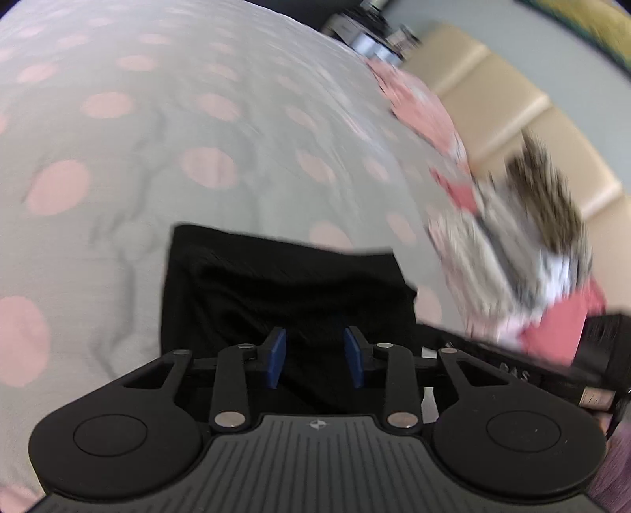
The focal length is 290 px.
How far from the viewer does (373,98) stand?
883 mm

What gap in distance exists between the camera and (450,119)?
1.095 metres

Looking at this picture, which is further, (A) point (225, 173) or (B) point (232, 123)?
(B) point (232, 123)

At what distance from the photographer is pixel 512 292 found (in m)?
0.409

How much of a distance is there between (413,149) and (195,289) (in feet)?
2.541

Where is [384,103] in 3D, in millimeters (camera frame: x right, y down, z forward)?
(242, -579, 931)

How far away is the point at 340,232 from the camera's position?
0.390 metres

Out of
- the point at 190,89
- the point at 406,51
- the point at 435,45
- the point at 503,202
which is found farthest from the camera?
the point at 406,51

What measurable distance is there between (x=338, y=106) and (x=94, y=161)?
0.568m

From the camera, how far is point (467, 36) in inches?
41.15

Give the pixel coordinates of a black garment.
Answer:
(284,292)

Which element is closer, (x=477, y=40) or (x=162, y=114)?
(x=162, y=114)

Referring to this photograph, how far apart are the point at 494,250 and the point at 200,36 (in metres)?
0.779

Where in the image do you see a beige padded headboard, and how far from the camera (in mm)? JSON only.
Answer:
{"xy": [532, 110], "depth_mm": 825}

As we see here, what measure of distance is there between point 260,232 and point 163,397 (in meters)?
0.260

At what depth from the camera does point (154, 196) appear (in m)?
0.257

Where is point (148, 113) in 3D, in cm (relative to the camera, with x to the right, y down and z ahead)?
(-22.1, -19.7, 30.3)

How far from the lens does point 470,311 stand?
468 millimetres

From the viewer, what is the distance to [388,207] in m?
0.504
